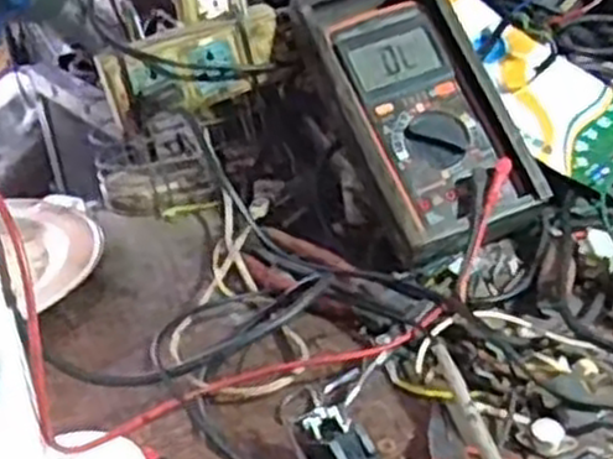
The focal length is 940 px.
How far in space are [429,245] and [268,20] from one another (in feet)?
0.679

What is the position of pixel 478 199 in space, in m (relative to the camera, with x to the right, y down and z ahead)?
(0.112, -0.019, 0.607)

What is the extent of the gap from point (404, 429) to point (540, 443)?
0.073 m

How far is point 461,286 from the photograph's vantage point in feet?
1.912

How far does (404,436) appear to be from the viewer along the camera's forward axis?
19.90 inches

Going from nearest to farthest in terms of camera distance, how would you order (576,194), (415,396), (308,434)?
(308,434), (415,396), (576,194)

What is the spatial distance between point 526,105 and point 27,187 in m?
1.195

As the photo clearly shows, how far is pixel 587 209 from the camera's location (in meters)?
0.654

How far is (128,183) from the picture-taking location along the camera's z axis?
0.749 metres

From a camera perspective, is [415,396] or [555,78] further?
[555,78]

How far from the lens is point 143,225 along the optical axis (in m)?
0.708

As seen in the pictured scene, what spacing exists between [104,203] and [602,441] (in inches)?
16.89

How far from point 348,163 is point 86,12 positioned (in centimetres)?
21.5

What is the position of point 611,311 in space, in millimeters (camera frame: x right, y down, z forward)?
(189, 51, 577)

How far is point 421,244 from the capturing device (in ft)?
1.947

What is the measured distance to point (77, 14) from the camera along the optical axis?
66.9 cm

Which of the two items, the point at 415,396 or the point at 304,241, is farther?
the point at 304,241

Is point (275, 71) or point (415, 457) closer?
point (415, 457)

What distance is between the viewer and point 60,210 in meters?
0.743

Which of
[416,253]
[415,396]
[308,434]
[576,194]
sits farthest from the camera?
[576,194]

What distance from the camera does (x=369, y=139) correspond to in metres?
0.619

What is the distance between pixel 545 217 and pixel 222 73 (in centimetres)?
25.1

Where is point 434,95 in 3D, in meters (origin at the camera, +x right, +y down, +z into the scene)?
(0.089, -0.093, 0.652)
